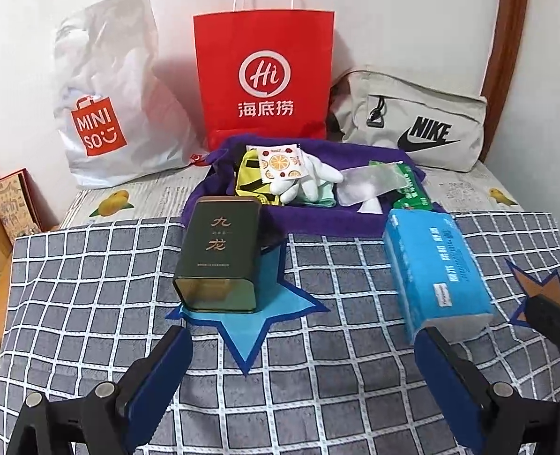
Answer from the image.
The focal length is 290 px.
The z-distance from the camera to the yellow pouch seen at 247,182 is 0.395 metres.
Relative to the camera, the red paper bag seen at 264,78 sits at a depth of 0.439 metres.
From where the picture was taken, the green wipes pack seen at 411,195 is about 0.389 metres away.
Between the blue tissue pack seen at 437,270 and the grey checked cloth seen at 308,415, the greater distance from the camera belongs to the blue tissue pack.
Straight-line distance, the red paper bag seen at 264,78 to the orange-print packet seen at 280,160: 0.168 metres.
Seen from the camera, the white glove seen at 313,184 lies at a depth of 0.393 metres.
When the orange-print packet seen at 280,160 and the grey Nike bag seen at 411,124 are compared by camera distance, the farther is the grey Nike bag.
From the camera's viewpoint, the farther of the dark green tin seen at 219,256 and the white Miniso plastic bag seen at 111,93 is the white Miniso plastic bag.
